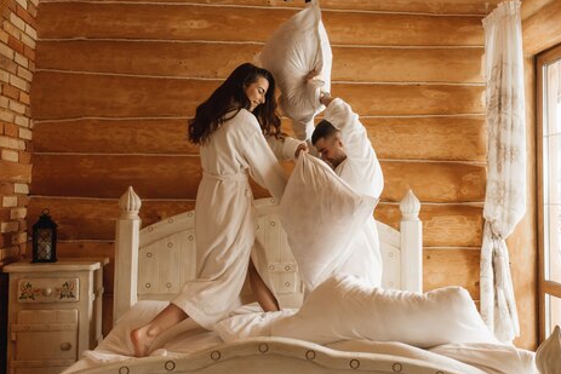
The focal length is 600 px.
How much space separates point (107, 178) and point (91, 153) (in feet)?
0.64

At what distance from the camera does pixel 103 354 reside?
2233mm

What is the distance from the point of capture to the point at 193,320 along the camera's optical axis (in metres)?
2.37

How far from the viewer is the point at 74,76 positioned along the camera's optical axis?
12.8ft

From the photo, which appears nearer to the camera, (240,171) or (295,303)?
(240,171)

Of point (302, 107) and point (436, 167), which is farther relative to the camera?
point (436, 167)

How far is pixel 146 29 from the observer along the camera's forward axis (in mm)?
3916

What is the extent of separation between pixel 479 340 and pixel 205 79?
2591 millimetres

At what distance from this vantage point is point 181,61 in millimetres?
3912

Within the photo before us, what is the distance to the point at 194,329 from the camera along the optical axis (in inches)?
94.5

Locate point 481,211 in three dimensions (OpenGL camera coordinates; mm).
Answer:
(1356, -163, -3980)

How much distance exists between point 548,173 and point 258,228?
1975mm

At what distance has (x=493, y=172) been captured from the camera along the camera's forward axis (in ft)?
12.3

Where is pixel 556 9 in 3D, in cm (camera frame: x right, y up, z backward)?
(165, 106, -346)

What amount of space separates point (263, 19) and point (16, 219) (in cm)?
200

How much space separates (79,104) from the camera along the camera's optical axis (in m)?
3.90

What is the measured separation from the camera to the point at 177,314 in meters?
2.32

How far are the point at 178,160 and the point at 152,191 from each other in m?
0.26

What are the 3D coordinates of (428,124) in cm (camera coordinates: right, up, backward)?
(99, 42, -397)

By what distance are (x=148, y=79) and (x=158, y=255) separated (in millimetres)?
1180

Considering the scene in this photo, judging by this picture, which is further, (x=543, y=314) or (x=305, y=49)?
(x=543, y=314)
